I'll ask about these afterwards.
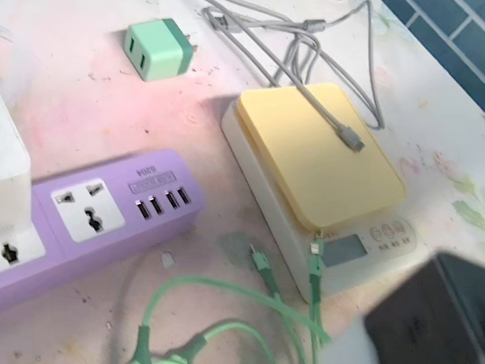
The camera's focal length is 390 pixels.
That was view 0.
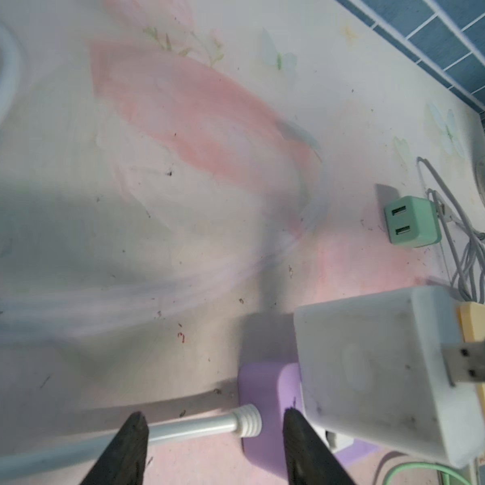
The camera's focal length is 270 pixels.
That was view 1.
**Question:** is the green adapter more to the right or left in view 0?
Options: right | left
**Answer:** left

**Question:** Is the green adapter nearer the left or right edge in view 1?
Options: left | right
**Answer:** right

